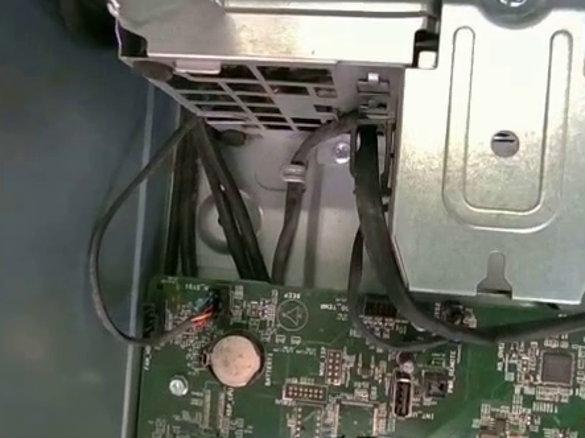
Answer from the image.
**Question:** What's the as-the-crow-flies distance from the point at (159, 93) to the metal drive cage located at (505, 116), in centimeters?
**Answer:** 14.3 cm

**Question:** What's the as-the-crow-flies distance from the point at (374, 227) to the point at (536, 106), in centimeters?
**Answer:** 4.7 cm

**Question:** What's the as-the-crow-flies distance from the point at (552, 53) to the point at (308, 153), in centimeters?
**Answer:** 11.2 cm

